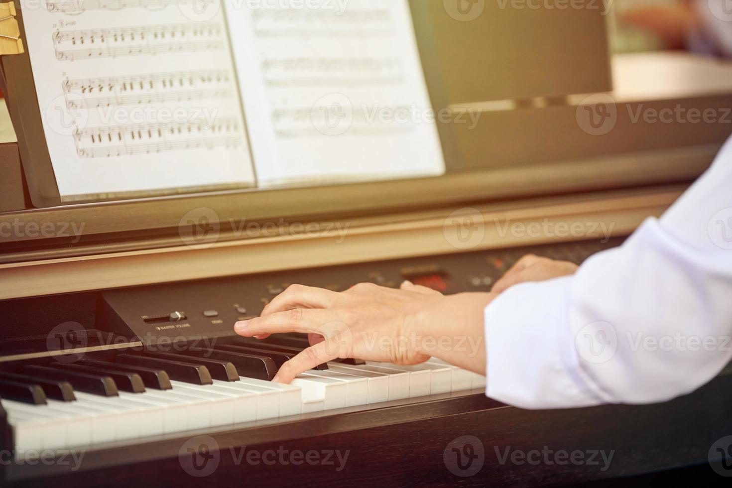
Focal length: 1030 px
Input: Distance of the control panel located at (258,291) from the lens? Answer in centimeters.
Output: Estimated at 103.1 cm.
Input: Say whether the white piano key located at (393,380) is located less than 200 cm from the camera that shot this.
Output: yes
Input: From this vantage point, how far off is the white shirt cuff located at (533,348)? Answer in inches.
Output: Somewhere near 33.1 in.
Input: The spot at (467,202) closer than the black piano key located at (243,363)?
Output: no
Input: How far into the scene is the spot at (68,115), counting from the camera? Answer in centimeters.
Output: It's roughly 97.3 cm from the lens.
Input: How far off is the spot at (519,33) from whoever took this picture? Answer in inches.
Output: The camera is 50.0 in from the spot at (519,33).
